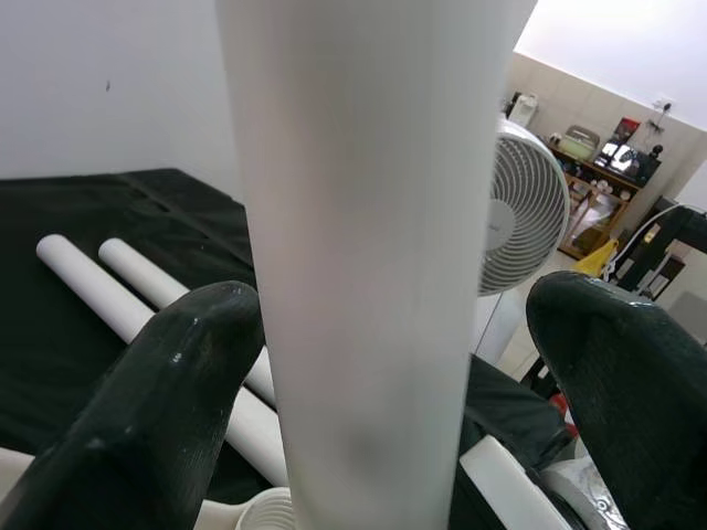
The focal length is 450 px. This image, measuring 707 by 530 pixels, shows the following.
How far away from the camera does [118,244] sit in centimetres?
44.0

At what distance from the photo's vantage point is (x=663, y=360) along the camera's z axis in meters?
0.064

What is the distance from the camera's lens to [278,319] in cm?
7.2

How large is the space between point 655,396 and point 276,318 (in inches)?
2.28

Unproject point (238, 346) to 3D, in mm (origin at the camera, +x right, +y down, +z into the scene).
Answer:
(-21, 15, 82)

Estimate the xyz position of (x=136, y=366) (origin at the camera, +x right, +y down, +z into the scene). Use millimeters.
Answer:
(-30, 15, 62)

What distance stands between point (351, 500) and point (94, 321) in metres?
0.356

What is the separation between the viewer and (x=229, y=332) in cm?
7.8

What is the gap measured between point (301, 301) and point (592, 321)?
5.3 cm

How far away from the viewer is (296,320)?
0.069 m

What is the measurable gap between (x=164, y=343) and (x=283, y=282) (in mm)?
20

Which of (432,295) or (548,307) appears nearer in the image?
(432,295)

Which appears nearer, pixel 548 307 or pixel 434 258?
pixel 434 258

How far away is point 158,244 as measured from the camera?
50.0cm

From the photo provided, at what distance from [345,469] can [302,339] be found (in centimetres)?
2.6

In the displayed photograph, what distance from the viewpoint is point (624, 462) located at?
0.233 ft

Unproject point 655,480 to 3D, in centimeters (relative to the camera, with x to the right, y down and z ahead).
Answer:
(4.5, 3.2, 6.5)

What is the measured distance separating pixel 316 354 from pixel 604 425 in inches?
2.02

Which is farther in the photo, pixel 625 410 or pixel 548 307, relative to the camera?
pixel 548 307

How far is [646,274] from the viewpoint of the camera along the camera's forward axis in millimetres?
830

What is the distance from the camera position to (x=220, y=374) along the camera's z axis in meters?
0.076
